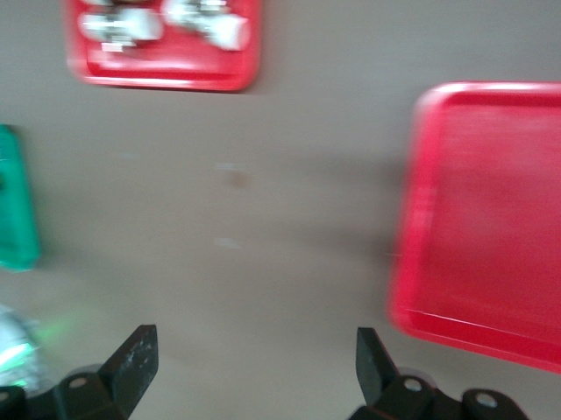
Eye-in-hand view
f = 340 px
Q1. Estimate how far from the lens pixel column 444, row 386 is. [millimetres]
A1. 504 millimetres

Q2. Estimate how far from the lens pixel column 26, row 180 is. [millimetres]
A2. 746 millimetres

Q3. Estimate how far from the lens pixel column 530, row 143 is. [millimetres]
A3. 386 millimetres

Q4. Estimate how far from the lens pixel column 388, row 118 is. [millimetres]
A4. 438 millimetres

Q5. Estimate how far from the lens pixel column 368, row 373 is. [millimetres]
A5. 127 millimetres

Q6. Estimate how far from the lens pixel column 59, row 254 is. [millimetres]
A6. 771 millimetres

